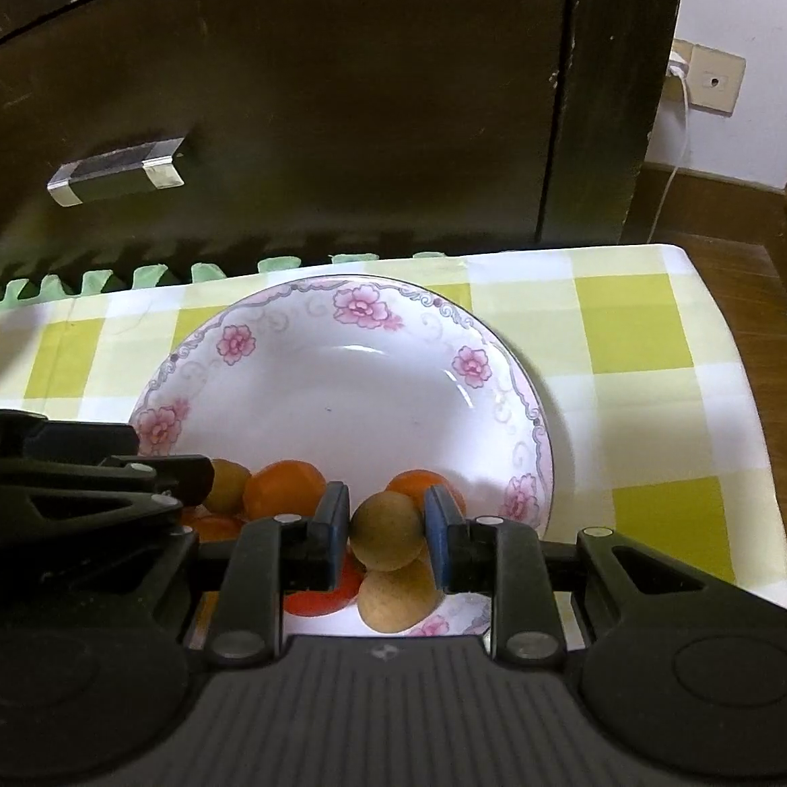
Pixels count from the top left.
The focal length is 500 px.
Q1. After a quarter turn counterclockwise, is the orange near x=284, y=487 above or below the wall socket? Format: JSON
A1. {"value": "below"}

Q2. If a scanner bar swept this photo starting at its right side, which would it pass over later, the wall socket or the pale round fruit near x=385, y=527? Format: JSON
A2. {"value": "the pale round fruit"}

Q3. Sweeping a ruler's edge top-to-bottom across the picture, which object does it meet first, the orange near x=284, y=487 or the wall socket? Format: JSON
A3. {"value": "the wall socket"}

